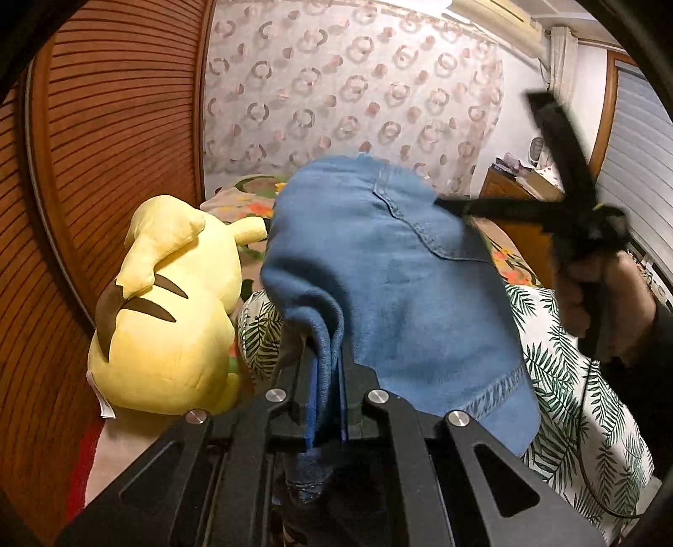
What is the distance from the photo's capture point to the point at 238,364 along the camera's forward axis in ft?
1.22

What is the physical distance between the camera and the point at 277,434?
6.4 centimetres

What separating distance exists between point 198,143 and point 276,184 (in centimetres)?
38.0

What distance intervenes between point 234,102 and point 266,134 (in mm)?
344

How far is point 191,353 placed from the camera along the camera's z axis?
0.950 feet

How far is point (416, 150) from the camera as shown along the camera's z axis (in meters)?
1.70

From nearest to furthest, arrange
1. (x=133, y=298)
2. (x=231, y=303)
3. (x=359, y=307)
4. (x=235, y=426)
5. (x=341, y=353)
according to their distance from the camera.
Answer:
(x=235, y=426)
(x=341, y=353)
(x=359, y=307)
(x=133, y=298)
(x=231, y=303)

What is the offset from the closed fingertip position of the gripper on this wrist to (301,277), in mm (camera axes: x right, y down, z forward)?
(-14, -38, 2)

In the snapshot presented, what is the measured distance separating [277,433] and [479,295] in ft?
0.48

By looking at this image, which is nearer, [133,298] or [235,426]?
[235,426]

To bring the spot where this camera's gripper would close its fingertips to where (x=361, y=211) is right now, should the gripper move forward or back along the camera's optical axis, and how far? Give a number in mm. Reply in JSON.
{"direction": "forward", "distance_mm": 45}

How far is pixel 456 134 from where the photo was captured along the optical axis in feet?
5.21

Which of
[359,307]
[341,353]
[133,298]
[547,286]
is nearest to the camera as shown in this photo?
[341,353]

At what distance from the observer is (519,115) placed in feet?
4.65

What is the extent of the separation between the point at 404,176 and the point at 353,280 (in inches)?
6.02

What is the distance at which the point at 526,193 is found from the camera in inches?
54.96

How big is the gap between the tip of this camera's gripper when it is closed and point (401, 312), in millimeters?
43

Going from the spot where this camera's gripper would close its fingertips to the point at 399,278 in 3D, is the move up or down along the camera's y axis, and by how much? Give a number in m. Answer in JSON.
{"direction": "up", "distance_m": 0.038}

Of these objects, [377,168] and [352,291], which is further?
[377,168]

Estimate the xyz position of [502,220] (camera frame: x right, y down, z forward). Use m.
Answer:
(0.114, -0.042, 0.142)

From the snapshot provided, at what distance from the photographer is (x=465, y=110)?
1452 millimetres

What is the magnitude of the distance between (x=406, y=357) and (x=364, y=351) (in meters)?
0.02

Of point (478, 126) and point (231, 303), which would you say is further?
point (478, 126)

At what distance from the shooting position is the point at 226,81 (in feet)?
4.14

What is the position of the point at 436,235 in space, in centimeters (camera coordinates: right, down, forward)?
(7.8, -3.6, 18.0)

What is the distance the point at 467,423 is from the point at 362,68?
1951mm

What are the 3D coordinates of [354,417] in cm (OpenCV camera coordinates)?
(0.7, 4.0, 7.2)
